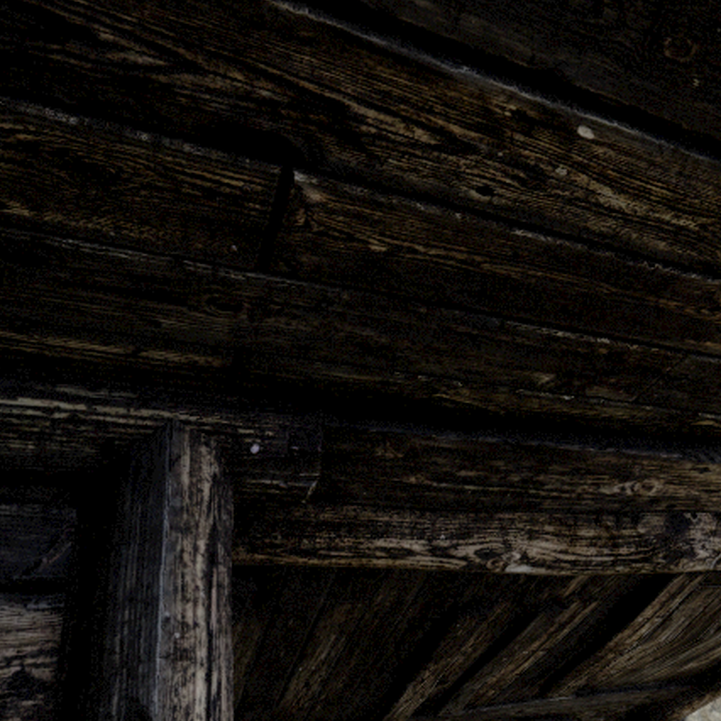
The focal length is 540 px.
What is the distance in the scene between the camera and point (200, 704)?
1.24 m

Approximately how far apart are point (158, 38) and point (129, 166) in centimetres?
26

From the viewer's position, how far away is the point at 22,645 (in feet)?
4.36

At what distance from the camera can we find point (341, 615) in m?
2.73

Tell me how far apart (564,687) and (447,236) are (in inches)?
151

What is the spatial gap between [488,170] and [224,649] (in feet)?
4.37

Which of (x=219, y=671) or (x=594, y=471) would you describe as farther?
(x=594, y=471)

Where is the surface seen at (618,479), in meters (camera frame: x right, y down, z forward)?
(1.11, 0.51, 2.33)

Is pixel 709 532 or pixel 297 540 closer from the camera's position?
pixel 297 540

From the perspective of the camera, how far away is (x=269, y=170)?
45.5 inches

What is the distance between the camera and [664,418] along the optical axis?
2.21 meters

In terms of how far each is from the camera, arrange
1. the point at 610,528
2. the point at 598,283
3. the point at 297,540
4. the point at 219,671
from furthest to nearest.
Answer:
the point at 610,528 → the point at 297,540 → the point at 598,283 → the point at 219,671

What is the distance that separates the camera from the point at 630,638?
11.1 ft

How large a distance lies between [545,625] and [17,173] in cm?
329

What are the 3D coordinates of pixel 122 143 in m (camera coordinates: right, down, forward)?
(-0.47, -0.43, 1.07)

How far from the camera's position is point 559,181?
4.18 ft

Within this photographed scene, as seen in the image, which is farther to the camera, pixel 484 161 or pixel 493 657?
pixel 493 657

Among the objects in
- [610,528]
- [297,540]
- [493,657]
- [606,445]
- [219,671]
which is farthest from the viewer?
[493,657]

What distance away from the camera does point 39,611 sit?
138cm

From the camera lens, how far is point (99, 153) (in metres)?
1.08

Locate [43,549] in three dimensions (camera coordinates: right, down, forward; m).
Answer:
(-0.87, 0.52, 1.47)

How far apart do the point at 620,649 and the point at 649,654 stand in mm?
699

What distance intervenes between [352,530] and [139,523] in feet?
3.04
